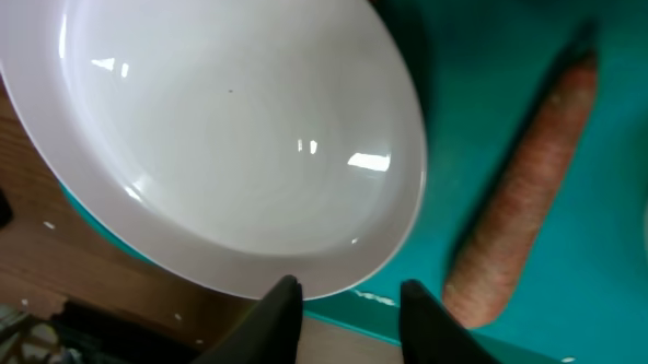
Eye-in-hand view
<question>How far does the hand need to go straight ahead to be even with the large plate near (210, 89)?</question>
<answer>Estimated 78 millimeters.</answer>
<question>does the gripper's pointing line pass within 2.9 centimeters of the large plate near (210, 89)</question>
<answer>No</answer>
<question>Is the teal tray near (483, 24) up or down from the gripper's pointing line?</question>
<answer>The gripper should go up.</answer>
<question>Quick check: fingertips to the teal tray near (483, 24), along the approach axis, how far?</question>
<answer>Close to 56 millimeters.</answer>
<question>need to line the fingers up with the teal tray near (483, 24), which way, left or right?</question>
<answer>Right for the teal tray near (483, 24).</answer>
